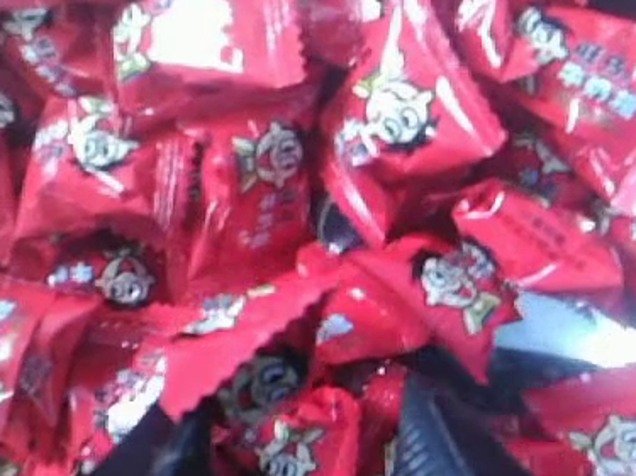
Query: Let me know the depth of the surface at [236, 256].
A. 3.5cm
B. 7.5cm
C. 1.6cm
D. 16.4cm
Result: D. 16.4cm
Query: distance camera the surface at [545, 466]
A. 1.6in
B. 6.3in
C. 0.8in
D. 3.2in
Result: B. 6.3in
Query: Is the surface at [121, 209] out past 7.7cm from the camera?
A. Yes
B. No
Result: A. Yes
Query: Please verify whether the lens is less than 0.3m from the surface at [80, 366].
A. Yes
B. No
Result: A. Yes
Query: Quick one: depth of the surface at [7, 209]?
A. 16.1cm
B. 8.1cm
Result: A. 16.1cm
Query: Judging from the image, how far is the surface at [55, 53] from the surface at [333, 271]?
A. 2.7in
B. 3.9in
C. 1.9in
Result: A. 2.7in
